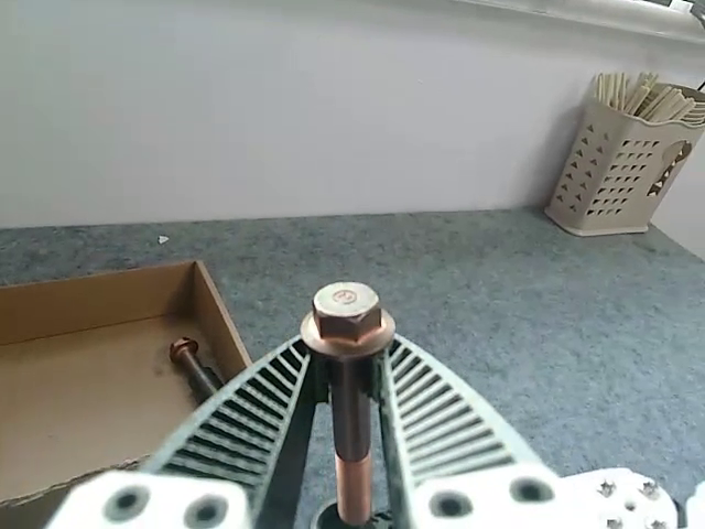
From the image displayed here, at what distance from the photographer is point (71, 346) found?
35.1 cm

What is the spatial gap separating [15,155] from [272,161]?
0.713ft

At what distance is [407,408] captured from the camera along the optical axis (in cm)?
10.1

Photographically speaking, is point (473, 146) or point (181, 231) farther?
point (473, 146)

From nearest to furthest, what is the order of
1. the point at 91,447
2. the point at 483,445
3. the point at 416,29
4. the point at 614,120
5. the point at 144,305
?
the point at 483,445 → the point at 91,447 → the point at 144,305 → the point at 416,29 → the point at 614,120

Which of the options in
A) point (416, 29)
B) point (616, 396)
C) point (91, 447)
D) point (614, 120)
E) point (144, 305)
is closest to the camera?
point (91, 447)

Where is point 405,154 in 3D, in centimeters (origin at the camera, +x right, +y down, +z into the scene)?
(5.9, -12.2, 56.1)

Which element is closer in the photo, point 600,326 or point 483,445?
point 483,445

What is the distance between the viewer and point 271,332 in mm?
408

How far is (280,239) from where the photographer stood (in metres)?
0.523

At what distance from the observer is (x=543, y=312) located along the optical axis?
0.510 m

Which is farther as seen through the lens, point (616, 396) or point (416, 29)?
point (416, 29)

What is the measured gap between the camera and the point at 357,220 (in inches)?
23.18

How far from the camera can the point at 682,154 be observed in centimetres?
63.3

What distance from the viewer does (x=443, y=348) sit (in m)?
0.433

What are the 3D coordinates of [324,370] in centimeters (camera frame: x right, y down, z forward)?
(-0.7, 2.5, 11.7)

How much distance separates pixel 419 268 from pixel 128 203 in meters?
0.295

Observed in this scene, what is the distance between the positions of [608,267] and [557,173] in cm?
14.5

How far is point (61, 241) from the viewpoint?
448mm

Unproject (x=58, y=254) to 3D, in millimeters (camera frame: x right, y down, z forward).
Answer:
(-257, -8, 435)

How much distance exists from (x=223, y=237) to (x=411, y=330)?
0.697ft

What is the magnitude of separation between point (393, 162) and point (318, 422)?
0.320 metres

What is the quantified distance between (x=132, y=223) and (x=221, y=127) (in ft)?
0.422
